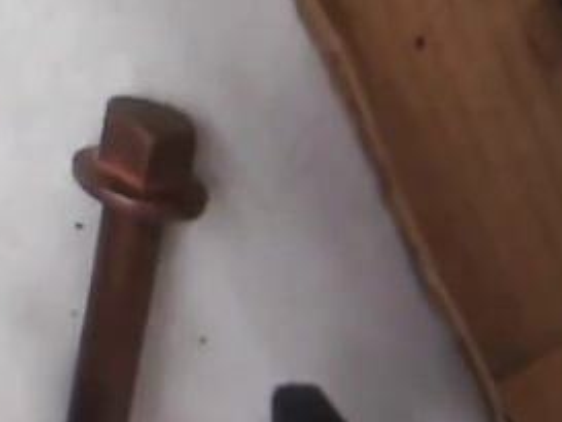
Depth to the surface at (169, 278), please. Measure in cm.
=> 15.9 cm.
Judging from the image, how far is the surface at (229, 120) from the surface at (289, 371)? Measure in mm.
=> 42 mm.
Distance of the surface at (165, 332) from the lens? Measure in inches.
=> 6.4 in.
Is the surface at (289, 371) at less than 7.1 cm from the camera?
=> No.
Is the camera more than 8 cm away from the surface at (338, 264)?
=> Yes.
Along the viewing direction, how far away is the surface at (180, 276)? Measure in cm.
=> 15.9 cm.
